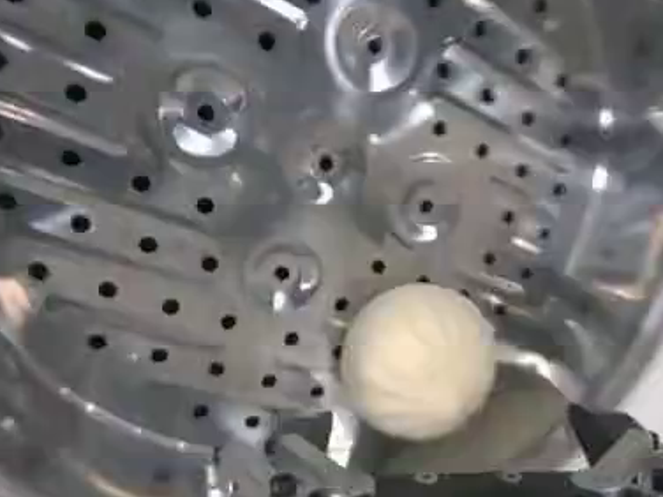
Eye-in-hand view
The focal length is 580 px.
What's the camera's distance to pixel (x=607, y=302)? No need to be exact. 25 cm
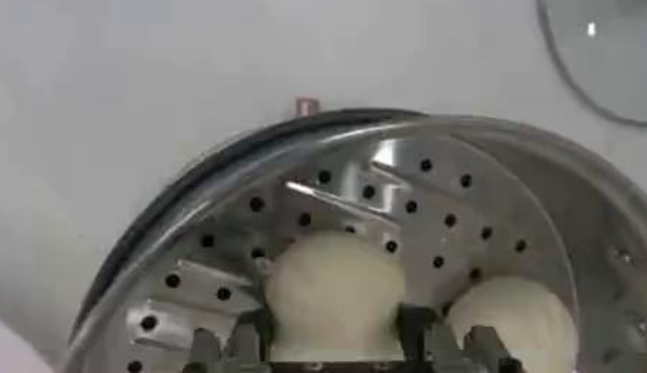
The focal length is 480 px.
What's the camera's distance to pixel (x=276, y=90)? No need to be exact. 36 cm
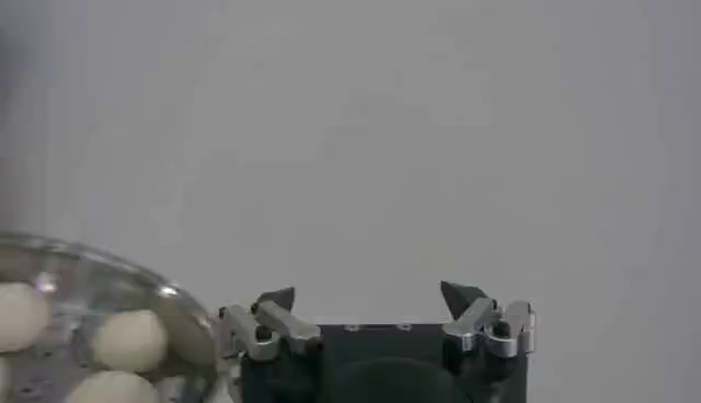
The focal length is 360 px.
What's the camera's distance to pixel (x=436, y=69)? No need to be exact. 54 cm
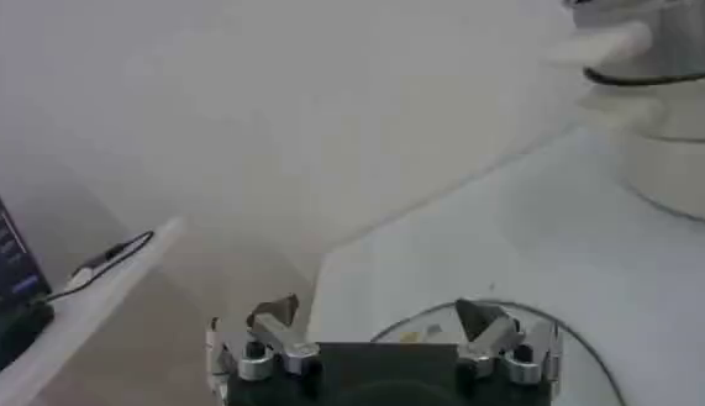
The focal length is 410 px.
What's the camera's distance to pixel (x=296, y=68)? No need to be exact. 63 cm
